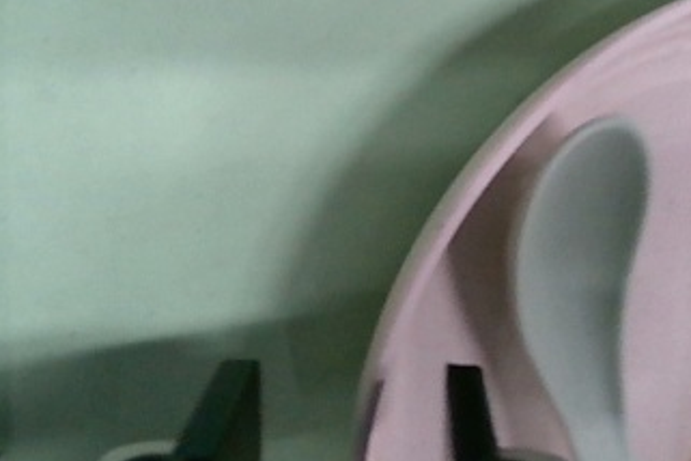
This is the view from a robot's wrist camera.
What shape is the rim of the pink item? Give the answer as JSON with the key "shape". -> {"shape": "round"}
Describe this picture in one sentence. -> A grey spoon lies in a pink dish on a pale green surface, with dark gripper fingers showing at the bottom edge.
How far sideways must you move the gripper to be aligned with the spoon at x=580, y=270? -> Right by 0.048 metres.
The gripper must shift which way to line up with the tray at x=140, y=35, left or right? -> Left.
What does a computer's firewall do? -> Blocks unwanted network traffic
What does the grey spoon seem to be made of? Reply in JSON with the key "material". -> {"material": "plastic"}
